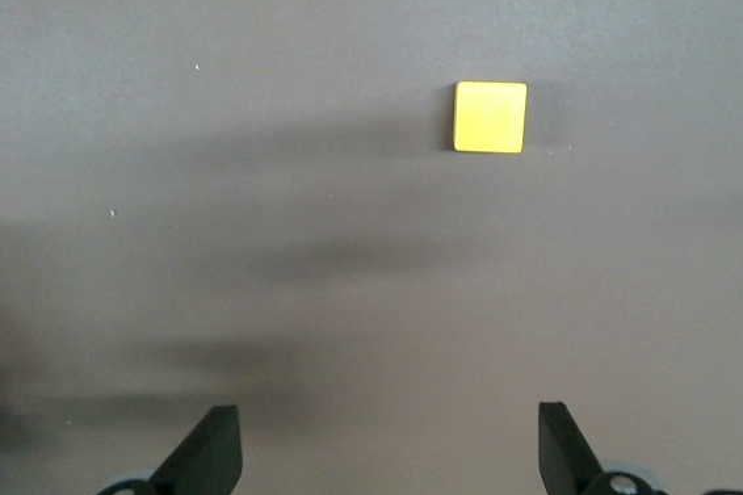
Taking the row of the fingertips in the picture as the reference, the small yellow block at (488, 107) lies above it.
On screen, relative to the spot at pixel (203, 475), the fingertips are higher.
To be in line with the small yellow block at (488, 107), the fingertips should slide 6.2 cm right.
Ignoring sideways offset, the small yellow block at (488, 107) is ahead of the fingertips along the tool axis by 23.1 cm.
